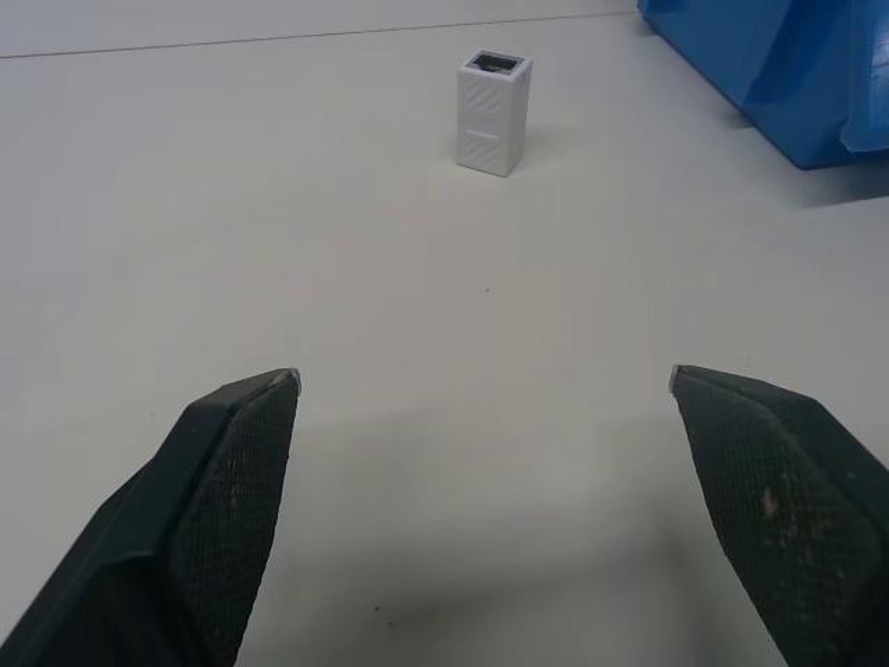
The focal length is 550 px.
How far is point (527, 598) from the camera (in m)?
0.105
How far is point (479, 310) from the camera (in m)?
0.158
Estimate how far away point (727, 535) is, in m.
0.082
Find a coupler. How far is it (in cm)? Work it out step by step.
Pixel: (495, 114)
Edge pixels: (485, 172), (496, 53)
Apparent size = √((496 − 485)² + (172 − 53)²) = 120 px
Actual size ≈ 4.0 cm
Distance = focal length × actual size / apparent size = 550 × 4.0 / 120 = 18.3 cm
